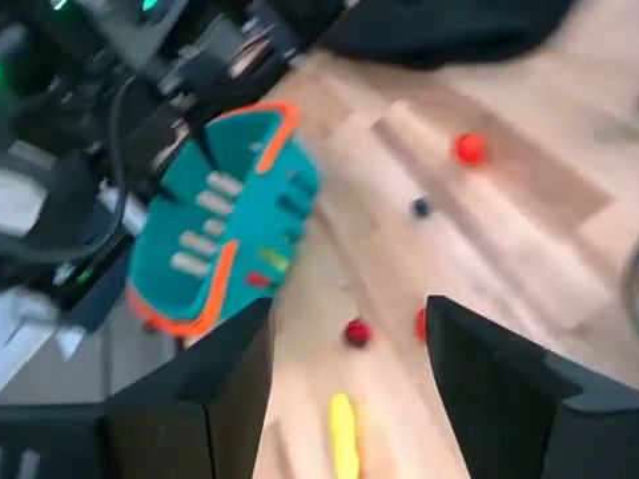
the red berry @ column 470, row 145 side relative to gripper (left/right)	right
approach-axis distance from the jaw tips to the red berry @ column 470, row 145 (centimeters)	25.5
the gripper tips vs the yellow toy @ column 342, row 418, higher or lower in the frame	higher
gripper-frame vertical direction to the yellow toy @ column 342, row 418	down
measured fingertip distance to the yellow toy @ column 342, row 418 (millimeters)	250
